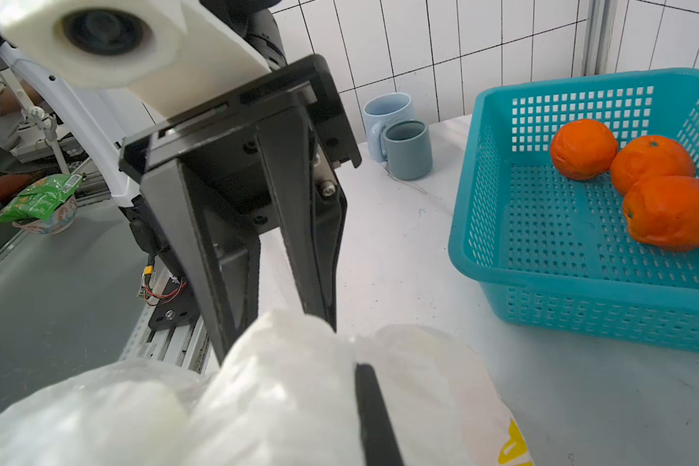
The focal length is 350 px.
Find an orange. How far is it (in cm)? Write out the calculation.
Position in the image: (672, 208)
Edges: (672, 176), (672, 250)
Size in pixels = 250 - 176 = 74 px
Real size ~ 6.9 cm
Depth = focal length * real size / size in pixels = 350 * 6.9 / 74 = 32.6 cm
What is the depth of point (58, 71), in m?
0.09
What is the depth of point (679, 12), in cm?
51.0
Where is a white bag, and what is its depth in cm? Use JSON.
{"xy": [137, 431], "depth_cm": 5.7}
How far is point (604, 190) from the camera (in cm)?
45.5
